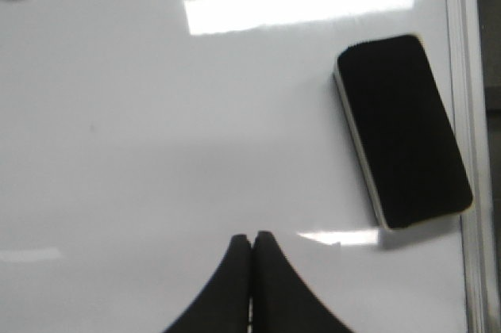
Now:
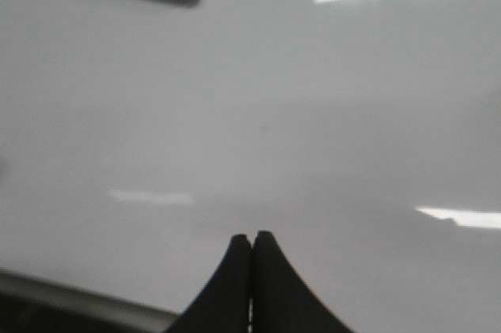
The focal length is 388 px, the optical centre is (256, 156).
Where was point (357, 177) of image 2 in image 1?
[186, 171]
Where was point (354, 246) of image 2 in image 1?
[186, 237]
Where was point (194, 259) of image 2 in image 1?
[17, 278]
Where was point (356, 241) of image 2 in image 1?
[188, 231]
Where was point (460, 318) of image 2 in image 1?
hidden
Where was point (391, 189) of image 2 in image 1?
[217, 178]
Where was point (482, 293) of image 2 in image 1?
[297, 262]
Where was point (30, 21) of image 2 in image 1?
out of view
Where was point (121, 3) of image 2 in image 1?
out of view
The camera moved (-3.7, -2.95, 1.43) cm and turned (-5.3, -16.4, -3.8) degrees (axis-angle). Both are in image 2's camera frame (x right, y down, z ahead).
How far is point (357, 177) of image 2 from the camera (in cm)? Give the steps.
In image 1: (186, 171)
Lens distortion: small
Without the rotation = (186, 171) rotated by (5.3, 16.4, 3.8) degrees = (298, 134)
Disparity in x = 298 - 357 = -59 px
Pixels from centre = 298 - 256 = 42 px
Depth = (focal length · move right - pixels from centre · move ahead) / disparity = (388 · (-3.7) - 42 · 1.43) / (-59) = (-1435.6 - 60.06) / (-59) = -1495.66 / (-59) = 25.4 cm
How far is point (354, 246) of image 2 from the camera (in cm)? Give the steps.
In image 1: (186, 237)
Lens distortion: small
Without the rotation = (186, 237) rotated by (5.3, 16.4, 3.8) degrees = (294, 198)
Disparity in x = 294 - 354 = -60 px
Pixels from centre = 294 - 256 = 38 px
Depth = (focal length · move right - pixels from centre · move ahead) / disparity = (388 · (-3.7) - 38 · 1.43) / (-60) = (-1435.6 - 54.34) / (-60) = -1489.94 / (-60) = 24.8 cm
